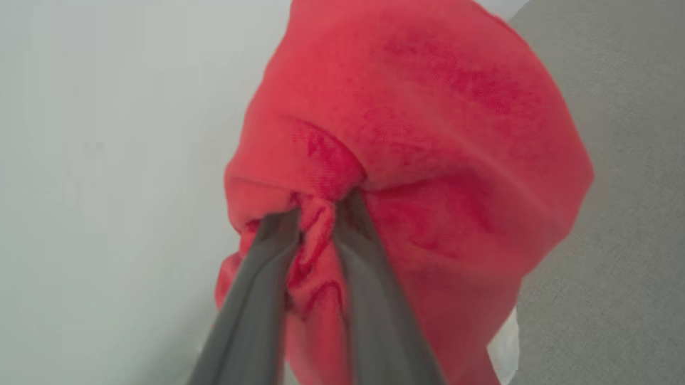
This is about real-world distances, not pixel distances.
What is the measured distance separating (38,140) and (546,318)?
0.55 m

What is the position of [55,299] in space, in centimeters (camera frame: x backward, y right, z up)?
(-46.3, -39.0, -14.6)

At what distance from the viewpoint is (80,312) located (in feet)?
1.64

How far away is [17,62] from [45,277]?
11.08 inches

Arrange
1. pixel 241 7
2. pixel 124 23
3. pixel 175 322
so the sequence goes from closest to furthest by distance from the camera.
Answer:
pixel 124 23
pixel 241 7
pixel 175 322

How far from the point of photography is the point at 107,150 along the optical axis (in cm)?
39.7

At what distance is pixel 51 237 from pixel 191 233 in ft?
0.59

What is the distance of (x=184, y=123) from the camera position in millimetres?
436

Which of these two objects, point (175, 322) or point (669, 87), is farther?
point (175, 322)

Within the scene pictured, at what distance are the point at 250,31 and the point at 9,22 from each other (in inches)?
9.34

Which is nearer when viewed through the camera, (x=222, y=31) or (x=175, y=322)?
(x=222, y=31)

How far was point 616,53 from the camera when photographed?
484 mm

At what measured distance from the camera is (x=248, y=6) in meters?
0.40

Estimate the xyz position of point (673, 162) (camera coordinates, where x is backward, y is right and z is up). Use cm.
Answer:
(-38.6, 37.6, 3.3)

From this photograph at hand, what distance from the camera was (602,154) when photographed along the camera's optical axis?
41.5cm

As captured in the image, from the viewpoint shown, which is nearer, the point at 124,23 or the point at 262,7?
the point at 124,23

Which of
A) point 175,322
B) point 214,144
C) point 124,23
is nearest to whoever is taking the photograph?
point 124,23

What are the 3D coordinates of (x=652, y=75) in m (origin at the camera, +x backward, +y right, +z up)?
(-0.450, 0.420, 0.158)

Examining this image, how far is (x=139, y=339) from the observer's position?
0.60 metres

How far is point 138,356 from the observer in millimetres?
627

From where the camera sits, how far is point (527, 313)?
1.186 feet

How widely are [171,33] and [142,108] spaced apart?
0.09m

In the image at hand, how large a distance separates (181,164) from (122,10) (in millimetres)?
203
